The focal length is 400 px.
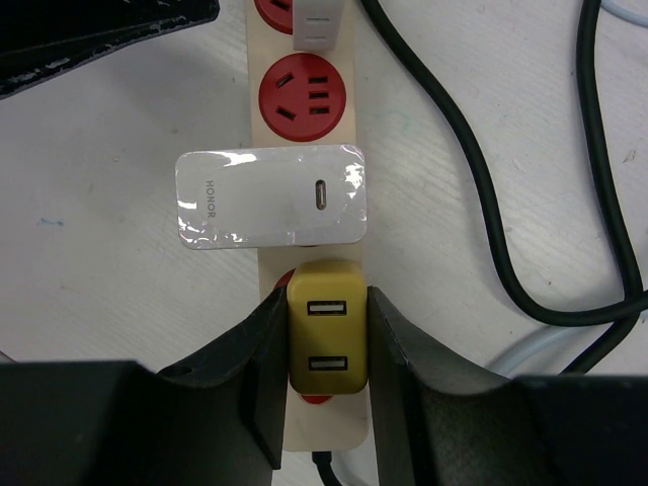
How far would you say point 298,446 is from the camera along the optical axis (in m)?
0.172

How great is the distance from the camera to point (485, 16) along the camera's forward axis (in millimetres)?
183

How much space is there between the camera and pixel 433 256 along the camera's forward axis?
19.3cm

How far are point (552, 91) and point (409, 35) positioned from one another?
71mm

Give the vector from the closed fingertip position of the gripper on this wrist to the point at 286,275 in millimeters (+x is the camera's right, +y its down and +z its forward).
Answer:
(-17, -7, 13)

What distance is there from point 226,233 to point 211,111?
0.377ft

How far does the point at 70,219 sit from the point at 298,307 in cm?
16.4

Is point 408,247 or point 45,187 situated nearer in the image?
point 408,247

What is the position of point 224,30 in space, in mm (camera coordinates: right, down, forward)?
(-54, -109, 197)

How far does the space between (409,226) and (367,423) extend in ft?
0.302

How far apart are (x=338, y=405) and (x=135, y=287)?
12.6 cm

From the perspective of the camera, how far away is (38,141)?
0.701 ft

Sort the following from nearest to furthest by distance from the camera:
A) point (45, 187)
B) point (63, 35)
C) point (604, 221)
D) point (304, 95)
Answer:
point (63, 35), point (304, 95), point (604, 221), point (45, 187)

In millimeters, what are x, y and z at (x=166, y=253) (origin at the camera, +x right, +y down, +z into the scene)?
(-87, 2, 209)

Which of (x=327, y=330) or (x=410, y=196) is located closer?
(x=327, y=330)

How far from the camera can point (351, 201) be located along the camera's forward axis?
11.1cm

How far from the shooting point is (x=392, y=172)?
0.193 meters

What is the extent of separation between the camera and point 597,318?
173 millimetres

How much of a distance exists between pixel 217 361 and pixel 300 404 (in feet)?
0.330

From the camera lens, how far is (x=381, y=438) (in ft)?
0.351

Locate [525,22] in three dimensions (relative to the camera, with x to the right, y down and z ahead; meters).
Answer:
(0.089, -0.104, 0.181)

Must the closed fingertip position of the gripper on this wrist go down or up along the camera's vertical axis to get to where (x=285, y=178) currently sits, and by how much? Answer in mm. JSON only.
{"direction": "up", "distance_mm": 37}

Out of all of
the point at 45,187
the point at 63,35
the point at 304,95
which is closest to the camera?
the point at 63,35

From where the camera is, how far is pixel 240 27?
0.196 m

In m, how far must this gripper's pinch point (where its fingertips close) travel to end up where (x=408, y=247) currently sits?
0.062

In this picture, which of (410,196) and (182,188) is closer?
(182,188)

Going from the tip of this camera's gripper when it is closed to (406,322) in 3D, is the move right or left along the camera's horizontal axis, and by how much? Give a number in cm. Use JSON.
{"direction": "right", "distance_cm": 2.2}
